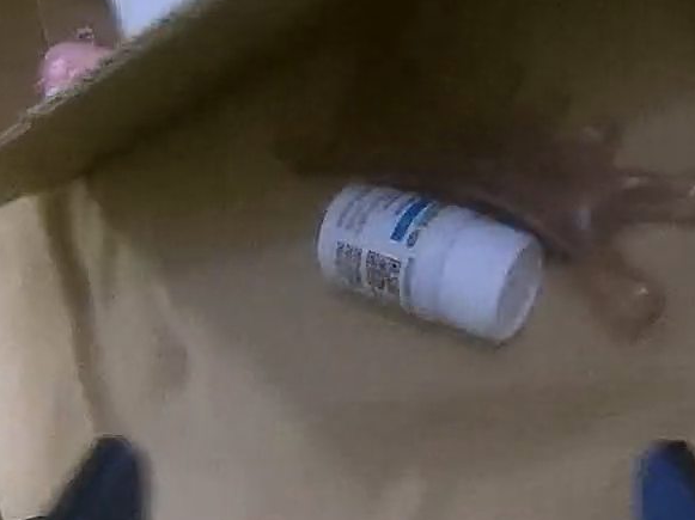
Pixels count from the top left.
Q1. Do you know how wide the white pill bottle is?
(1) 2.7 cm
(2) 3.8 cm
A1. 1

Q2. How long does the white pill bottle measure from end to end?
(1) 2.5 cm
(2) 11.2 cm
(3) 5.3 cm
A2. 3

